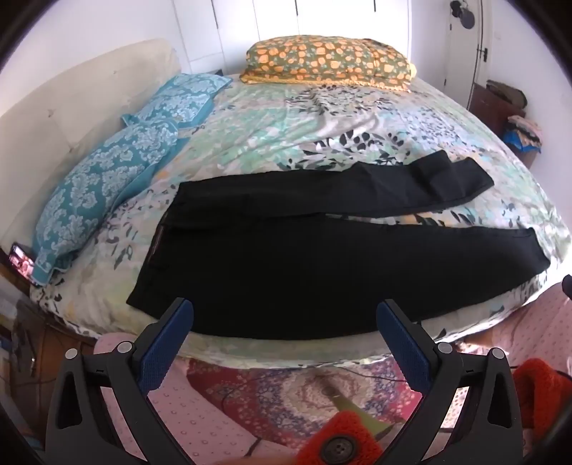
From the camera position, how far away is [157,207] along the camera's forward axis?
0.501 metres

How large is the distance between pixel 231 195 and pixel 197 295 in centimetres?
21.3

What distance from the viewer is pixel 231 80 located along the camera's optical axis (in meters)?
1.174

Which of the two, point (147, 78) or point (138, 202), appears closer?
point (138, 202)

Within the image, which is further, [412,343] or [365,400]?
[365,400]

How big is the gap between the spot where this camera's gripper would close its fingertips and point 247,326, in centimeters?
18.9

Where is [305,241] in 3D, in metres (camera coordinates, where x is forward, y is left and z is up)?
(0.366, -0.037, -0.007)

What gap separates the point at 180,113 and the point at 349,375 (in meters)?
1.198

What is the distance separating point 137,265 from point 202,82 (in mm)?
1095

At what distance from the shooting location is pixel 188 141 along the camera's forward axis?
70.5cm

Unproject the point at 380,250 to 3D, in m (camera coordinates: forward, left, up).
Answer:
(0.339, -0.160, -0.022)

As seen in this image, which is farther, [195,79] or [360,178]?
[195,79]

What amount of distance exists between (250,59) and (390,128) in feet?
2.547

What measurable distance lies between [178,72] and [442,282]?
6.113 feet

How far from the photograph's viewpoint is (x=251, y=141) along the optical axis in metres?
0.630

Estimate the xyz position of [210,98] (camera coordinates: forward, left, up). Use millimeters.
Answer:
(947, 381, 727)

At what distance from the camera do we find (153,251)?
15.49 inches

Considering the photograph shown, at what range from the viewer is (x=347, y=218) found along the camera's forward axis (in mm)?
403

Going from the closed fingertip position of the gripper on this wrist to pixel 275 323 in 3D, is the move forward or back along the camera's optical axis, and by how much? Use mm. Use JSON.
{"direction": "forward", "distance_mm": 158}

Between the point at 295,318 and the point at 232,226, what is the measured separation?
207 mm

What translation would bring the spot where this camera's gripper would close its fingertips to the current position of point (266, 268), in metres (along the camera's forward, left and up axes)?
(0.212, 0.026, -0.014)

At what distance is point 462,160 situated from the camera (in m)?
0.485

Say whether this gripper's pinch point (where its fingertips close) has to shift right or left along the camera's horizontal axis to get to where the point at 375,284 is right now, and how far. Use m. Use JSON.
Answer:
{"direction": "right", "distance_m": 0.138}

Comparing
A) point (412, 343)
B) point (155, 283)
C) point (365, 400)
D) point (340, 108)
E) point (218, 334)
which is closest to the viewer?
point (412, 343)

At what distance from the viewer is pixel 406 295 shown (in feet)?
0.936

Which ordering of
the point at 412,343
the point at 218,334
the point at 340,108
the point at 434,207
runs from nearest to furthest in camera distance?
the point at 412,343 < the point at 218,334 < the point at 434,207 < the point at 340,108

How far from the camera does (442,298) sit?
10.65 inches
